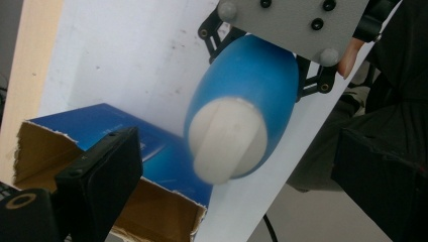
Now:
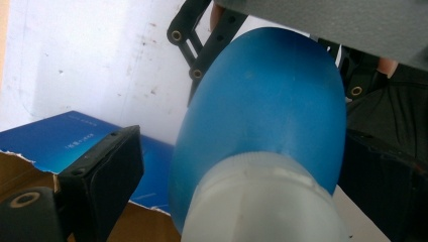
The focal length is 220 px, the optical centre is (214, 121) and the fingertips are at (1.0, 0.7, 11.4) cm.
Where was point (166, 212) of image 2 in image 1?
[185, 196]
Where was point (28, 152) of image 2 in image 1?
[72, 134]
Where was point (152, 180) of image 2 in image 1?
[172, 168]
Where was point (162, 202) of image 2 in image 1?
[180, 187]
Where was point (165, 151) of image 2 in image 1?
[183, 146]
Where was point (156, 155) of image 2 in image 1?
[174, 148]
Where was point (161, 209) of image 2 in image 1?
[180, 193]
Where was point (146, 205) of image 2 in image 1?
[169, 188]
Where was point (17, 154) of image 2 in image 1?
[64, 134]
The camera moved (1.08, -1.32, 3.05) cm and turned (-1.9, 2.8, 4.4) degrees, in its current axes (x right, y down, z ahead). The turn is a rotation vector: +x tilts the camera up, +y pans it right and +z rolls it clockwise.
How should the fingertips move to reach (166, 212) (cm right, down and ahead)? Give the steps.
In image 1: (185, 196)
Lens distortion: small
Corrected for the turn = (185, 196) rotated by (1.9, -2.8, -4.4) degrees = (180, 191)
Parallax in y = 191 - 212 = -21 px
Pixels from centre = 191 - 121 = 70 px
Depth = (focal length * move down - pixels from centre * move ahead) / parallax = (220 * (-1.32) - 70 * 3.05) / (-21) = (-290.4 - 213.5) / (-21) = -503.9 / (-21) = 24.0 cm
Right of the camera = (x - centre x) * depth / focal length = (166 - 214) * 24.0 / 220 = -5.2 cm
Down from the camera = (y - centre y) * depth / focal length = (212 - 121) * 24.0 / 220 = 9.9 cm
Offset = (right, down, depth) - fingertips = (-5.2, 9.9, 24.0) - (1.0, 0.7, 11.4) = (-6.2, 9.2, 12.6) cm
Would the fingertips close on that exact spot? no
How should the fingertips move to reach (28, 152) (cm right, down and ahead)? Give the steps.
In image 1: (72, 134)
Lens distortion: small
Corrected for the turn = (72, 134) rotated by (1.9, -2.8, -4.4) degrees = (58, 139)
Parallax in x = 58 - 28 = 30 px
Pixels from centre = 58 - 214 = -156 px
Depth = (focal length * move right - pixels from centre * move ahead) / parallax = (220 * 1.08 - (-156) * 3.05) / 30 = (237.6 - (-475.8)) / 30 = 713.4 / 30 = 23.8 cm
Right of the camera ≈ -20.3 cm
Down from the camera ≈ 3.4 cm
Offset = (right, down, depth) - fingertips = (-20.3, 3.4, 23.8) - (1.0, 0.7, 11.4) = (-21.3, 2.7, 12.4) cm
Would the fingertips close on that exact spot? no
